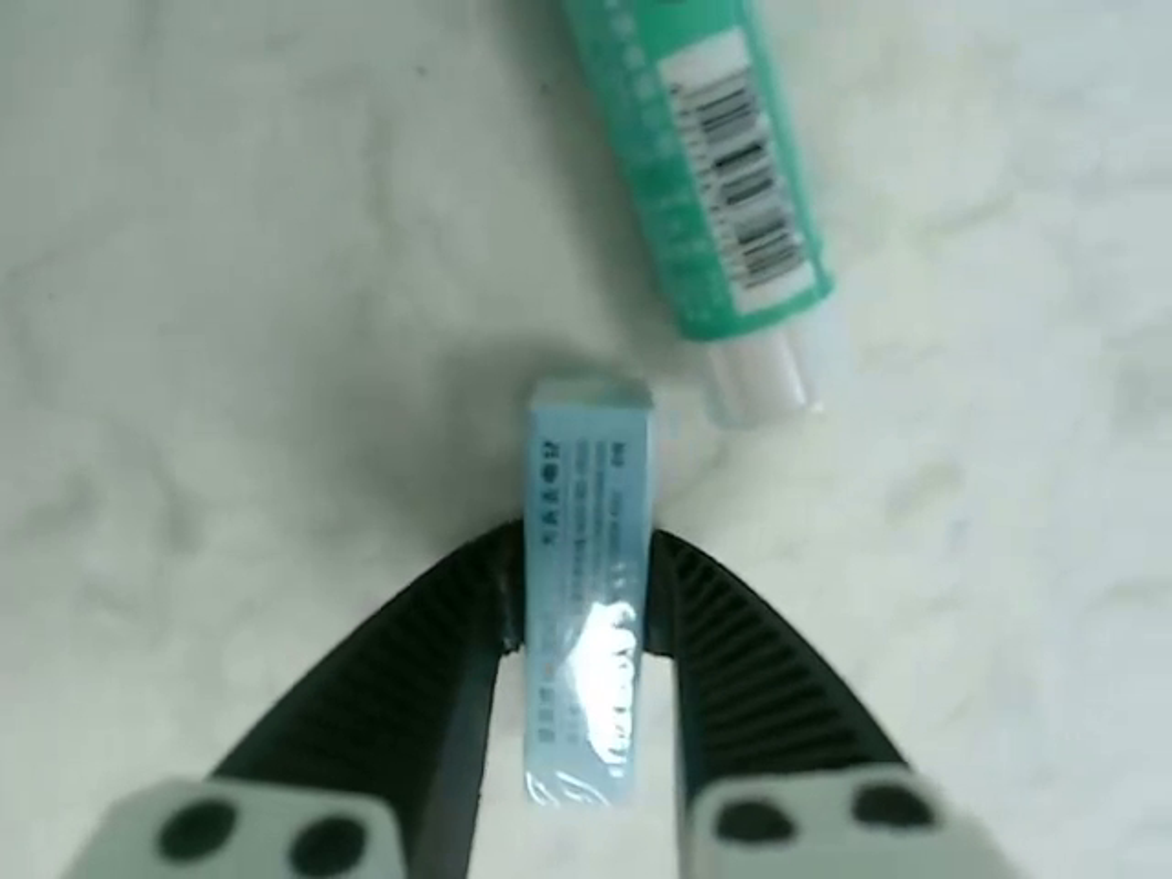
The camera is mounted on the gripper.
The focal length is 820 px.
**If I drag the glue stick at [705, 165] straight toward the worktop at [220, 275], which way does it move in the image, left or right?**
Left.

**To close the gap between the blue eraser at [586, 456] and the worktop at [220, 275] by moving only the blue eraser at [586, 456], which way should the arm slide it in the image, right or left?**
Left.

